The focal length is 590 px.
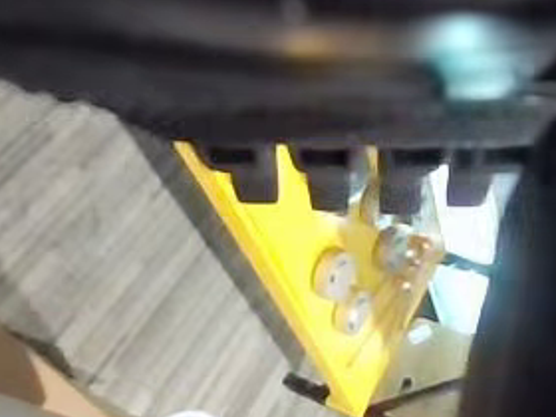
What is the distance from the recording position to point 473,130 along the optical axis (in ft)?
0.219

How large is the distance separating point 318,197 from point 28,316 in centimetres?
91.5

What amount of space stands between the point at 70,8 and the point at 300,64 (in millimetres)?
19

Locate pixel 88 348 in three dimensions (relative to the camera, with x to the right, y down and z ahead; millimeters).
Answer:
(-315, 240, 1046)

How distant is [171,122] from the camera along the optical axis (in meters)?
0.074

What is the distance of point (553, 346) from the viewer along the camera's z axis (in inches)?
1.92

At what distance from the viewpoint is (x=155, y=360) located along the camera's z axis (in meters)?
1.191

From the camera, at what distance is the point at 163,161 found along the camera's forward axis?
1095mm

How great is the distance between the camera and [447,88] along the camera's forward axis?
0.183 feet

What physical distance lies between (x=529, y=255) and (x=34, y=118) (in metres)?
0.909

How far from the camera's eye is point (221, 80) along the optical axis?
0.059m

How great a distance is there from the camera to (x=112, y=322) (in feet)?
3.535

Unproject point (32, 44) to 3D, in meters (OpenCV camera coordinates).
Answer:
(-0.021, -0.014, 0.057)

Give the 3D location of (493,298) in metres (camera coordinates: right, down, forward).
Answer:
(0.022, 0.009, 0.058)

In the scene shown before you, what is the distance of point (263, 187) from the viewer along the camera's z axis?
0.117m

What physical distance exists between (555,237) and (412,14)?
2.3 cm
